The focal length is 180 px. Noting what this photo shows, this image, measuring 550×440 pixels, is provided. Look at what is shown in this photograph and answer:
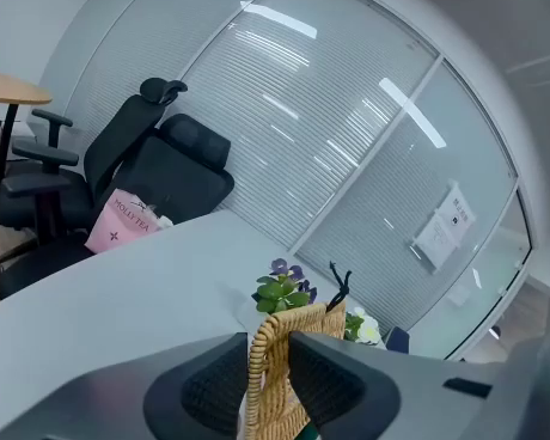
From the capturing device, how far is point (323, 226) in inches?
37.40

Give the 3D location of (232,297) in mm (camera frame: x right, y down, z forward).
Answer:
(-93, 168, 365)

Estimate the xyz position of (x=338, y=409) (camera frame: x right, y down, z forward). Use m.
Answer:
(0.030, 0.082, 0.051)

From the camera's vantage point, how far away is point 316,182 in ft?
3.01

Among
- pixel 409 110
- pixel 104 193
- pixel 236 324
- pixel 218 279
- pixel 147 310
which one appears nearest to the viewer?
pixel 147 310

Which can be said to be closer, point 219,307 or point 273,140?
point 219,307

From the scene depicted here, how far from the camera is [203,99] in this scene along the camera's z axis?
2.848ft

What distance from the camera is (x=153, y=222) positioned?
582 mm

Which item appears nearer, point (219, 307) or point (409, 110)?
point (219, 307)

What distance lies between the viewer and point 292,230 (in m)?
0.95

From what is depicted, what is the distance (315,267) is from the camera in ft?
3.22

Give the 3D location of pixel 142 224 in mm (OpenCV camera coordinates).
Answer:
(-462, 3, 548)

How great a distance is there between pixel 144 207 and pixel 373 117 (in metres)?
1.15

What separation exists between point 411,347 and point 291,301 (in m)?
1.41

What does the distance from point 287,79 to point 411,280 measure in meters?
1.38

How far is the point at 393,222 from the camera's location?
0.93 metres

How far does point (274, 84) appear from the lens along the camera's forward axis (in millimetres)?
848

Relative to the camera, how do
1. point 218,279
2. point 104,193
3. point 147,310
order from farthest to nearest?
point 104,193
point 218,279
point 147,310

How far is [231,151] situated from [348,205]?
0.67m

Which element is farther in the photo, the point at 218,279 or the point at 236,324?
the point at 218,279

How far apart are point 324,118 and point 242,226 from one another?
682 mm

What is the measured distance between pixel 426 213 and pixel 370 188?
411mm

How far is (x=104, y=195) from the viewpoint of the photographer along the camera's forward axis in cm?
58.2
